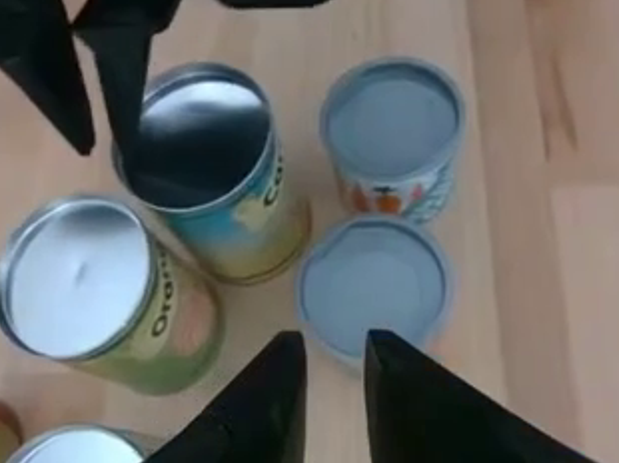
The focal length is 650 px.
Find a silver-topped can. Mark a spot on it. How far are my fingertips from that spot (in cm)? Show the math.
Where the fingertips would meet: pixel (331, 355), depth ≈ 11.0 cm
Silver-topped can: pixel (392, 118), depth ≈ 29.6 cm
Ahead = object depth − fingertip depth = 29.6 − 11.0 = 18.6 cm
Right of the fingertips ≈ 4.5 cm
Down from the fingertips ≈ -7.6 cm
Straight-line distance = √(ahead² + right² + down²) = √(18.6² + 4.5² + (-7.6)²) = 20.6 cm
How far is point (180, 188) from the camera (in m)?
0.25
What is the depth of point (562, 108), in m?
0.38
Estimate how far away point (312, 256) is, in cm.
27.6
